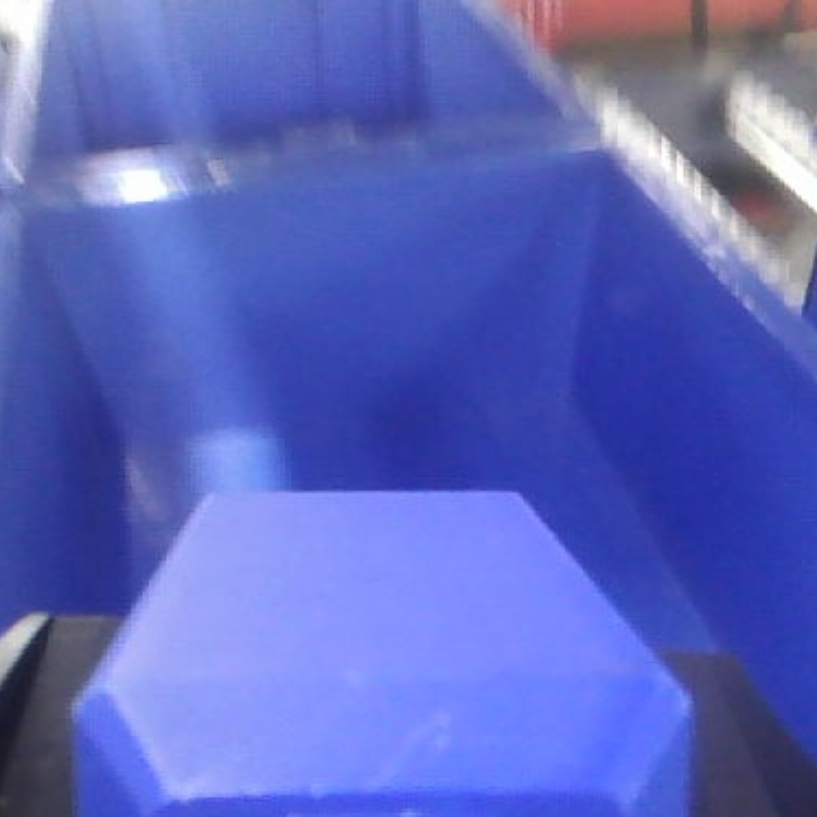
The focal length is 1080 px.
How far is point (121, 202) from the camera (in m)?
0.58
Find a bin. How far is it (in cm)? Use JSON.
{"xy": [110, 75], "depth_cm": 97.8}
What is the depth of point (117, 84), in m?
0.98
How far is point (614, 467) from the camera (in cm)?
64.0
